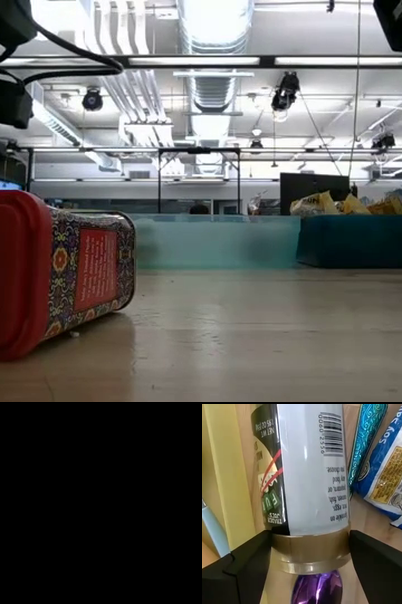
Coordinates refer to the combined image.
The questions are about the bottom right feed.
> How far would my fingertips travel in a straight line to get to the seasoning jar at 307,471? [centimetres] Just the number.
4.1
